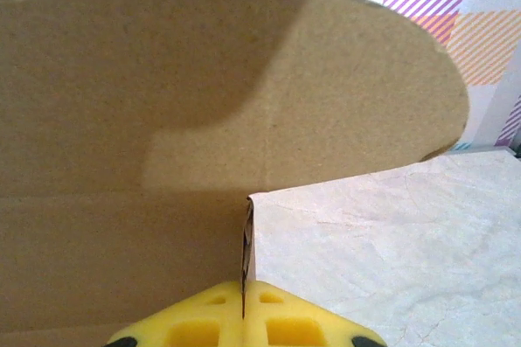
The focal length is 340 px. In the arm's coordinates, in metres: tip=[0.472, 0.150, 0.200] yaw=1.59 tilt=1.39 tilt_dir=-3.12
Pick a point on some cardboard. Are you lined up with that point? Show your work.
Cardboard: pixel (129, 108)
Where the gripper would land if lowered straight down: below the image
Gap right in the image ≈ -0.020 m
Gap up in the image ≈ 0.008 m
Image right, in the arm's axes = (cos(yaw), sin(yaw)) = (cos(1.59), sin(1.59)) = (-0.019, 1.000)
Image up, in the arm's axes = (-sin(yaw), cos(yaw)) = (-1.000, -0.019)
Move = gap right × image right + gap up × image up = -0.020 × (-0.019, 1.000) + 0.008 × (-1.000, -0.019) = (-0.008, -0.020) m
Goal = tip + move = (0.472, 0.150) + (-0.008, -0.020) = (0.464, 0.130) m
Distance to move = √((-0.008)² + (-0.020)²) = 0.022 m
Lined up (within 0.02 m)? 0.022 ≥ 0.02, so no
